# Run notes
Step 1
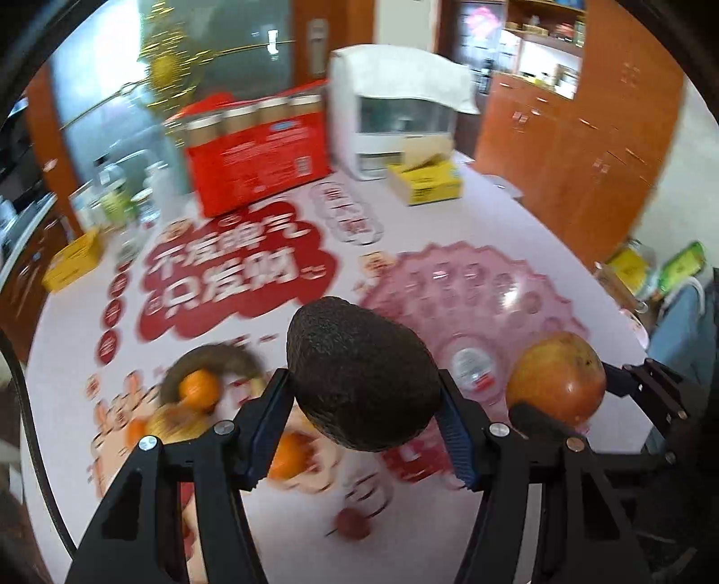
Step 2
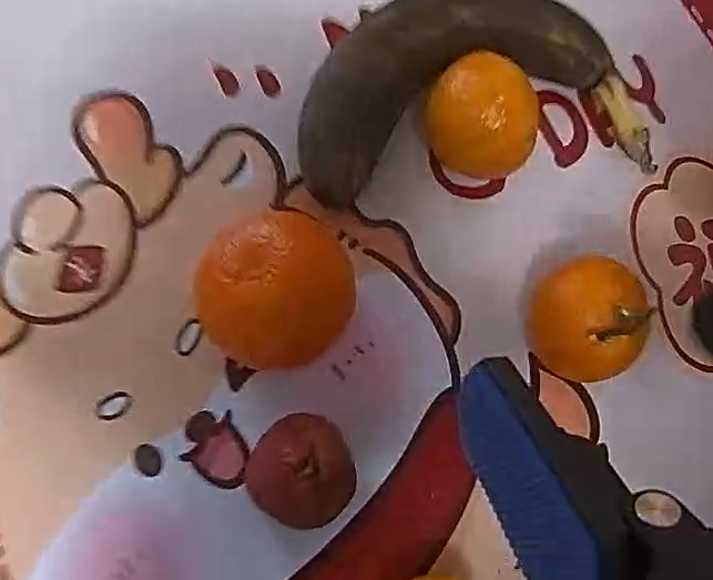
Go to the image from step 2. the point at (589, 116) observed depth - 0.25 meters.
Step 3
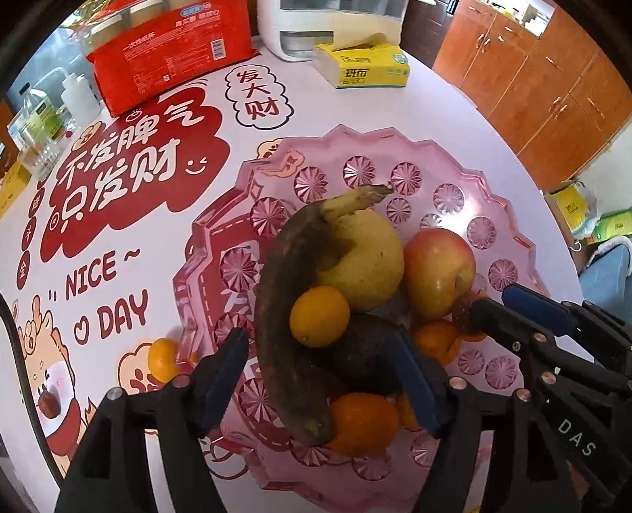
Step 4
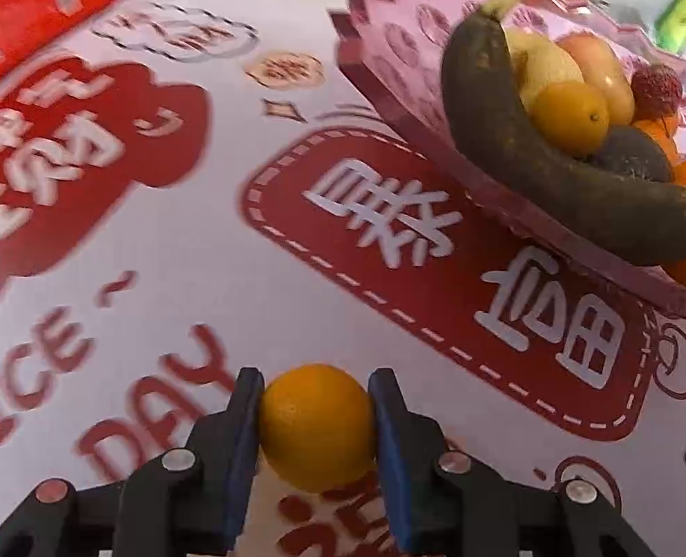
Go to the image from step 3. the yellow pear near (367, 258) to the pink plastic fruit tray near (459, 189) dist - 0.13 meters.
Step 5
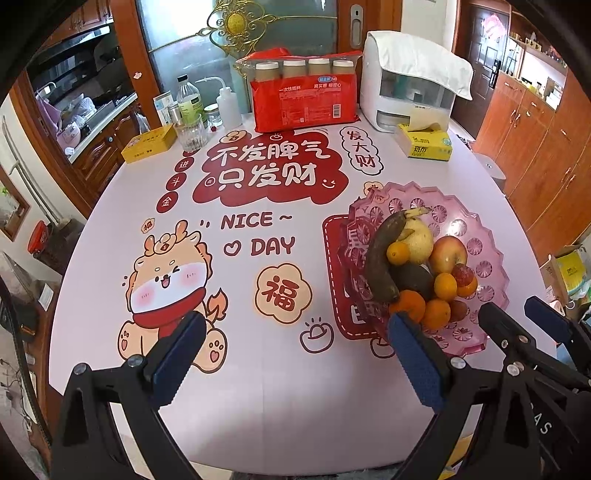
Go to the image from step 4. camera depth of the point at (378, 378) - 0.12 meters.
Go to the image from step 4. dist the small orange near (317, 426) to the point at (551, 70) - 0.17 meters.
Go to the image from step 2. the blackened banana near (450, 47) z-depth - 0.22 meters.
